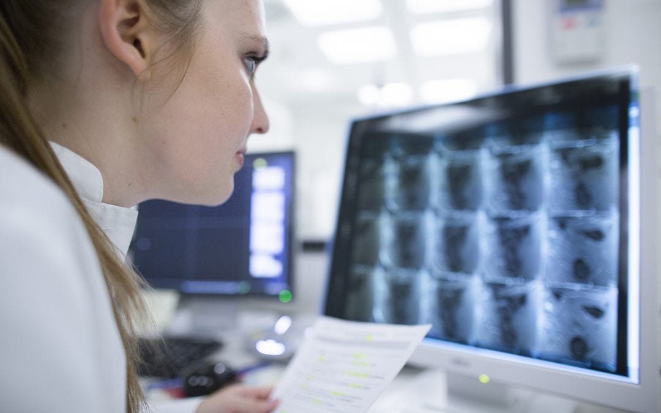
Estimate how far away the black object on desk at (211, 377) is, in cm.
76.5
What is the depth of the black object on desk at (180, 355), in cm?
91.9
